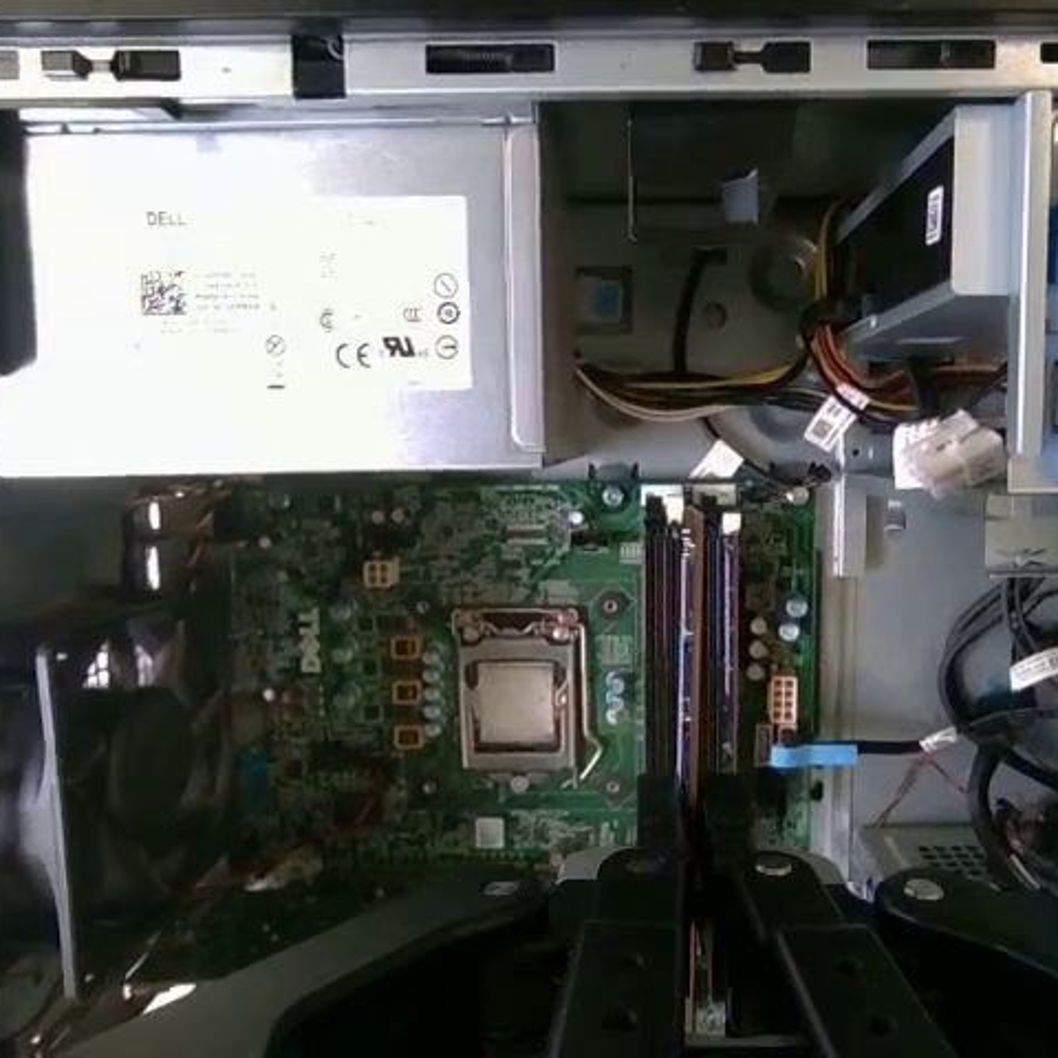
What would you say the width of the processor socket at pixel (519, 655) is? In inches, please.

Around 2.0 in.

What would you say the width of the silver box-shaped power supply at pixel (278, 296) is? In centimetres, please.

Around 7.9 cm.

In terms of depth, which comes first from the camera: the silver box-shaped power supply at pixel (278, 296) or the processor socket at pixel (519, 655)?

The silver box-shaped power supply.

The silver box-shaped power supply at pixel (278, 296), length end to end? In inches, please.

Around 4.5 in.

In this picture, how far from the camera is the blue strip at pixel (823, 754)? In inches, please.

Around 13.3 in.

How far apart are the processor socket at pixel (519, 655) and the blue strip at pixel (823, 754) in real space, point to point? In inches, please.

Around 4.9 in.

